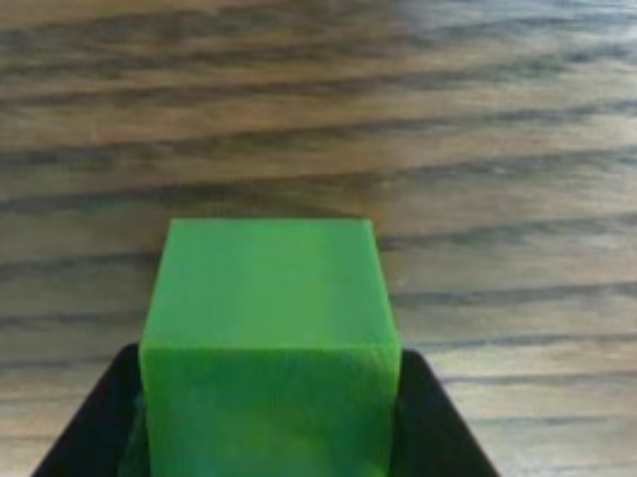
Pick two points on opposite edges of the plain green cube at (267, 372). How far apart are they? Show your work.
Physical span ≈ 2.6 cm
Opposite edges: (143, 371), (395, 375)
Apparent span = √((395 - 143)² + (375 - 371)²) = 252 px
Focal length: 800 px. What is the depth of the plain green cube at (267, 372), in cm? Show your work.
Distance from the camera = focal length × physical span / apparent span = 800 × 2.6 / 252 = 8.3 cm
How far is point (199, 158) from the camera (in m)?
0.099
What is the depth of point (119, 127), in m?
0.097
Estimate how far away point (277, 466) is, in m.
0.086
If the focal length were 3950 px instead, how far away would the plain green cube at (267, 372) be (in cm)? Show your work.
Distance from the camera = focal length × physical span / apparent span = 3950 × 2.6 / 252 = 40.8 cm
